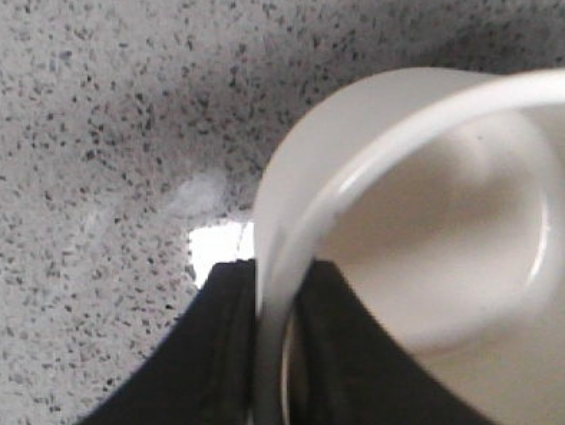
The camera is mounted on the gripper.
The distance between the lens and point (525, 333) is 19 cm.
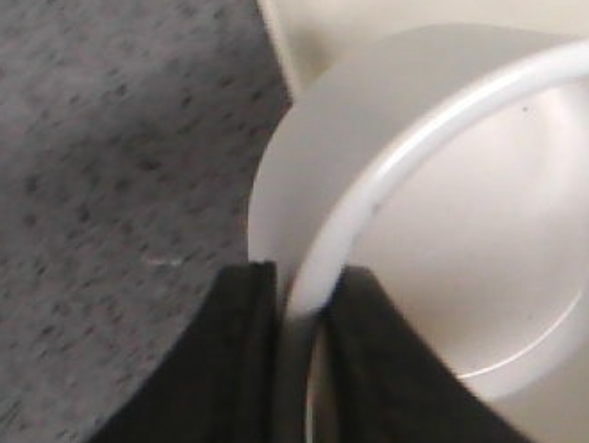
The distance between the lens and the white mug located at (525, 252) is 19 cm.
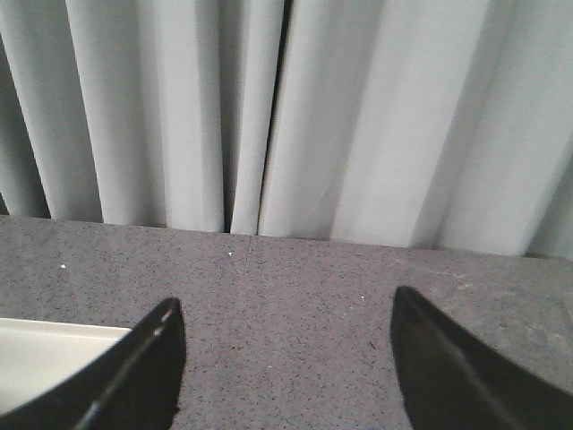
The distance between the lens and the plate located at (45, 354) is 48 cm.
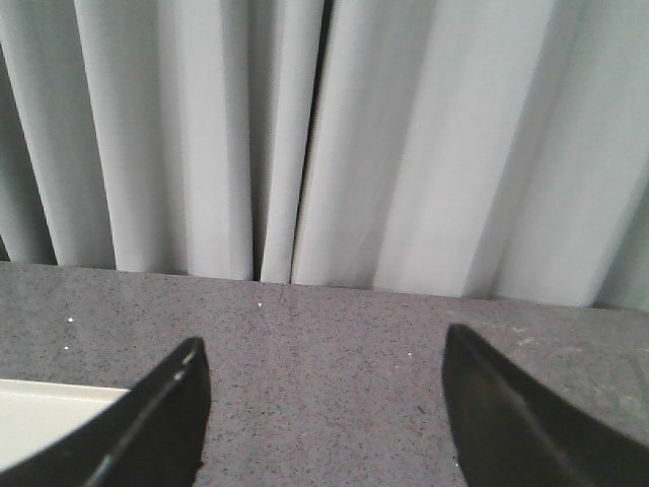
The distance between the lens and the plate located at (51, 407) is 49 cm.
